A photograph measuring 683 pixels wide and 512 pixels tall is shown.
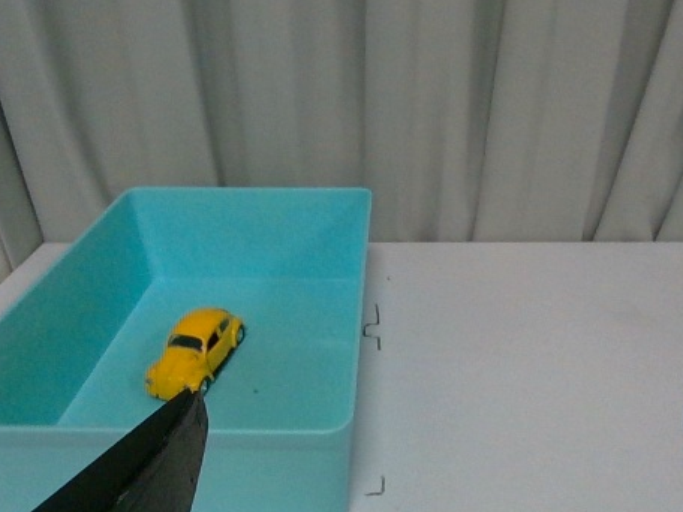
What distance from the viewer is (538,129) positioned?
0.578 metres

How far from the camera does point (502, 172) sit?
23.66 inches

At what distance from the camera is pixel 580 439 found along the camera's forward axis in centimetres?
42.3

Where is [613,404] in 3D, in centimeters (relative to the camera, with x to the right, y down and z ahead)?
(21.5, 11.8, 45.6)

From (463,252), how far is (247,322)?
0.872ft

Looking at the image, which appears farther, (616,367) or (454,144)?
(454,144)

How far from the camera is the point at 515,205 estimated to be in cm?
61.4

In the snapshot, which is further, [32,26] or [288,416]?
[32,26]

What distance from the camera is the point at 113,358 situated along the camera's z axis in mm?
522

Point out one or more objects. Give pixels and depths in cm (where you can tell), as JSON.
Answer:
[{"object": "turquoise bin", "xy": [280, 463]}, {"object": "yellow beetle toy", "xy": [196, 352], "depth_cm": 45.8}]

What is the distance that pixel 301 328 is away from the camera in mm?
556

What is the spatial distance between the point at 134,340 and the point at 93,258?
0.081 m

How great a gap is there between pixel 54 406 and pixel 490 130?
1.463ft

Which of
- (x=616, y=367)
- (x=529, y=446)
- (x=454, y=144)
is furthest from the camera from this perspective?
(x=454, y=144)

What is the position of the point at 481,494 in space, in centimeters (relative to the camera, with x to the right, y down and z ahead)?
(9.3, 15.8, 38.5)

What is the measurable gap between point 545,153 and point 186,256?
1.248 ft

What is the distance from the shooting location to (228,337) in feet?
1.648

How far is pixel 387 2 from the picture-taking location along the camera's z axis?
517mm
